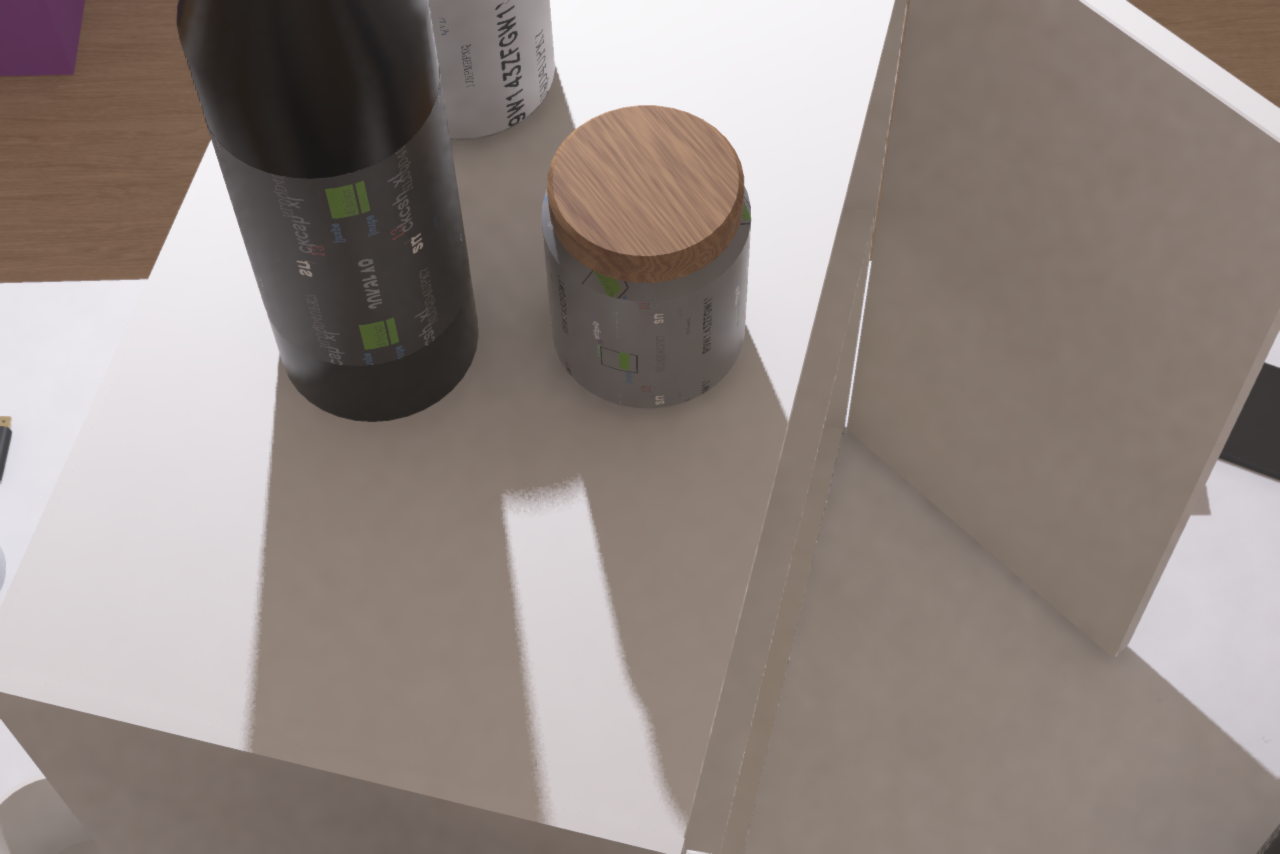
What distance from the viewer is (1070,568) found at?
3.879 ft

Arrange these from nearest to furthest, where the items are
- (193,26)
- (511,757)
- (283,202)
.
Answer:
(193,26)
(283,202)
(511,757)

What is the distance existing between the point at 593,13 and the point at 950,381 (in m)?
0.386

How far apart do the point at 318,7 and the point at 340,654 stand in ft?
0.783

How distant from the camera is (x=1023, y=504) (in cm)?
117.7

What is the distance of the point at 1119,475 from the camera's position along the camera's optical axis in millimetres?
1074

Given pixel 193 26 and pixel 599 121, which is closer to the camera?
pixel 193 26

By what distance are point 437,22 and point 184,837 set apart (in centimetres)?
33.6

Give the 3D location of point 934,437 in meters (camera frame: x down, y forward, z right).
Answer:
(0.006, 1.209, 0.176)

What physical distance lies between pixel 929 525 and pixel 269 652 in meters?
0.636

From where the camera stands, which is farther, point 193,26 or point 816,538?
point 816,538

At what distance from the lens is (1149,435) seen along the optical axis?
40.41 inches

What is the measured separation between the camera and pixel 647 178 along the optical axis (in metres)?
0.688

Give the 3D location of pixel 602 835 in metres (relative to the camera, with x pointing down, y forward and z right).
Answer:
(0.136, 0.673, -0.012)

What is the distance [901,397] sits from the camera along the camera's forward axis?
1209 millimetres

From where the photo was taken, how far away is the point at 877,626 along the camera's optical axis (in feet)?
4.033

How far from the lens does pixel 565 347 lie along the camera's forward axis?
2.435ft
